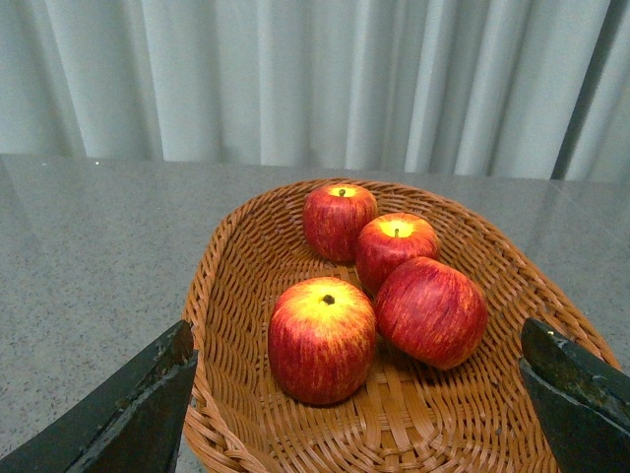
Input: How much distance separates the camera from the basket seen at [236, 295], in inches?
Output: 11.6 inches
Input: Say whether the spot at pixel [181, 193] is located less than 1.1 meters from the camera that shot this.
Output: yes
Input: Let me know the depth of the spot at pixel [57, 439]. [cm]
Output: 6.2 centimeters
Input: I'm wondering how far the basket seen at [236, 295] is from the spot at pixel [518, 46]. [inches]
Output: 22.1 inches
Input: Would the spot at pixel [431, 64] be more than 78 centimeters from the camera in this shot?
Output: no
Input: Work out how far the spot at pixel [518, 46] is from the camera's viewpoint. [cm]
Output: 57.5 centimeters
